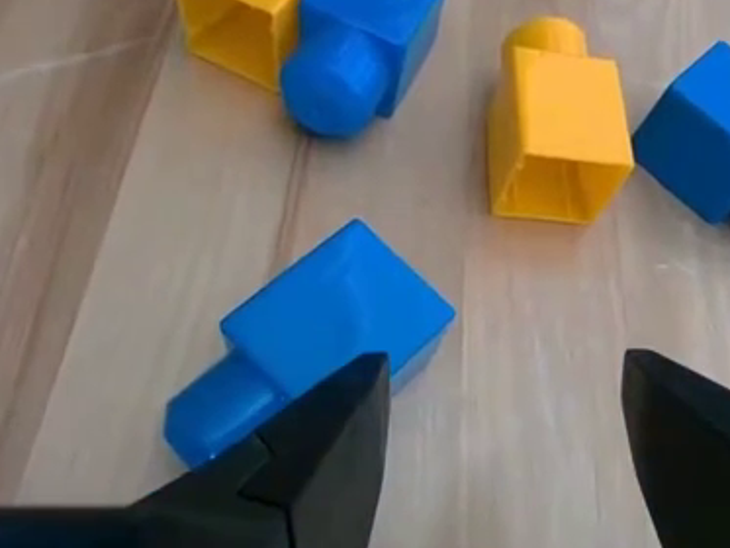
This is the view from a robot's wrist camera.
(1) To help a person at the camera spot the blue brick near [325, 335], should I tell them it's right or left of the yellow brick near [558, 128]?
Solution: left
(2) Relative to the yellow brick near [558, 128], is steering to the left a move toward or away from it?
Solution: away from
